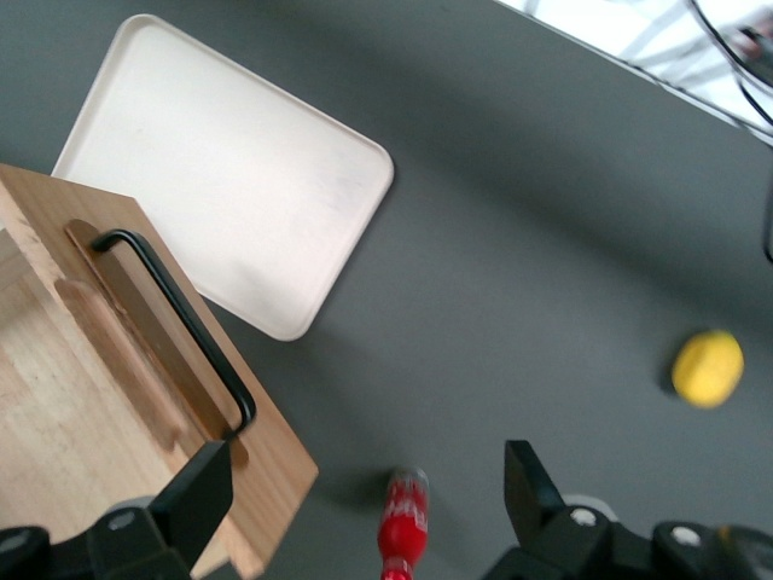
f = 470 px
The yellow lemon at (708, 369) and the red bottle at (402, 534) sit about 376 mm from each other.
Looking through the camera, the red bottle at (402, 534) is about 464 mm away.
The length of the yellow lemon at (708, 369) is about 91 mm.
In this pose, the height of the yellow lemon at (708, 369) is 51 mm.
